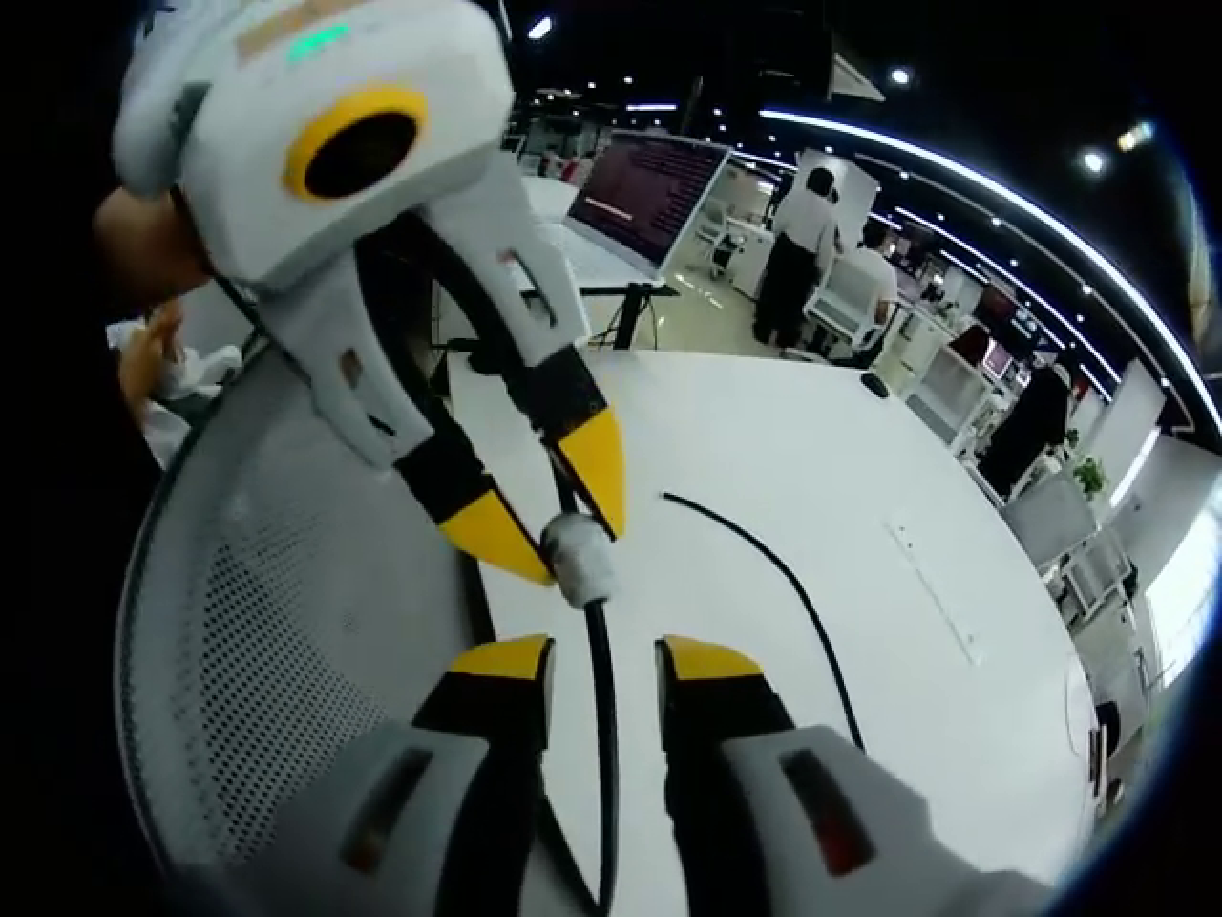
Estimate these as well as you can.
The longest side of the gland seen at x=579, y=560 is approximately 3.2 centimeters.
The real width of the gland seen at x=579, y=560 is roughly 2.0 centimeters.
